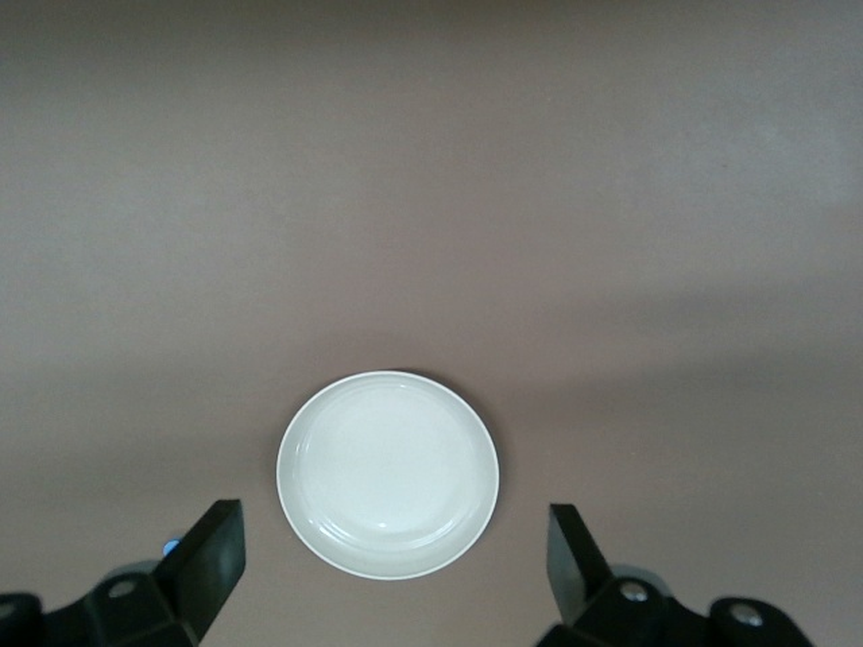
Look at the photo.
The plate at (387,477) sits 480 millimeters from the camera.
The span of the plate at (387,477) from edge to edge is 196 millimeters.
